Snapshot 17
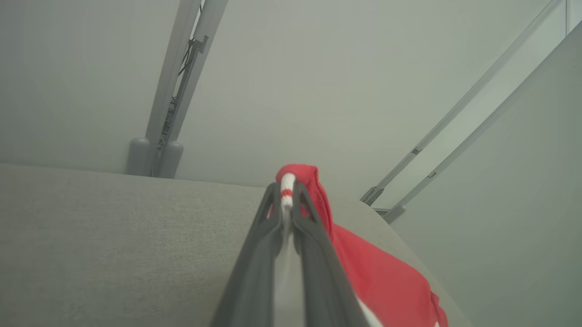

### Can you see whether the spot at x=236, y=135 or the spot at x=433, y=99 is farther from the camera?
spot at x=433, y=99

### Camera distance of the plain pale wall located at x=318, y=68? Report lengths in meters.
0.575

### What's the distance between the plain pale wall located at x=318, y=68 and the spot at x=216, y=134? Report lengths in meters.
0.318

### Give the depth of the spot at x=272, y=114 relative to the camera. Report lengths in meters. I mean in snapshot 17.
0.617

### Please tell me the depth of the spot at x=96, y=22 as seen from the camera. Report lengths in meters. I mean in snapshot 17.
0.346

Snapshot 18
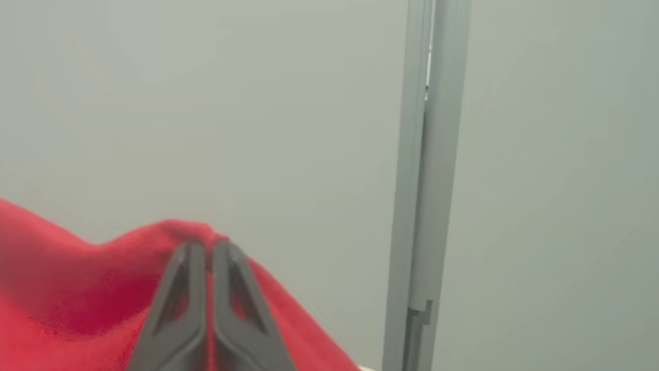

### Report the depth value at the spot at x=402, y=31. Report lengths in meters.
0.623

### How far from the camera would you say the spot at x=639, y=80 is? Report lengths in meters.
0.718

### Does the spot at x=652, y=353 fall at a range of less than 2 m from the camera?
Yep.

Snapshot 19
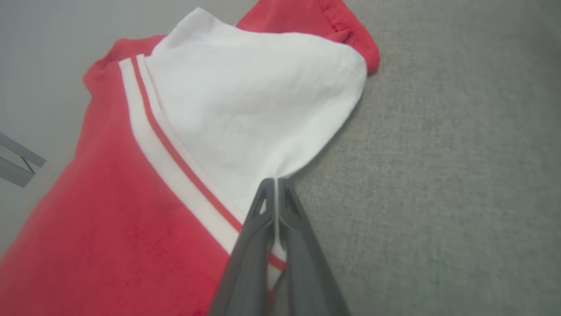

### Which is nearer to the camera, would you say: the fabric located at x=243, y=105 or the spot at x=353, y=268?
spot at x=353, y=268

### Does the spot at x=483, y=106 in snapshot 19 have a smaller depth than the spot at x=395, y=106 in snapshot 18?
Yep.

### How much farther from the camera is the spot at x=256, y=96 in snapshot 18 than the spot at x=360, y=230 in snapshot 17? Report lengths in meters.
0.130

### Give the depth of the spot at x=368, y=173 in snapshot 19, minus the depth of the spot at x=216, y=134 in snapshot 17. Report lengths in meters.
-0.491

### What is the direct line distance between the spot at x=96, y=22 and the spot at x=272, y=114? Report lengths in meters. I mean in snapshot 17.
0.391

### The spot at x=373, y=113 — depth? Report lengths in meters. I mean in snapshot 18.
0.623

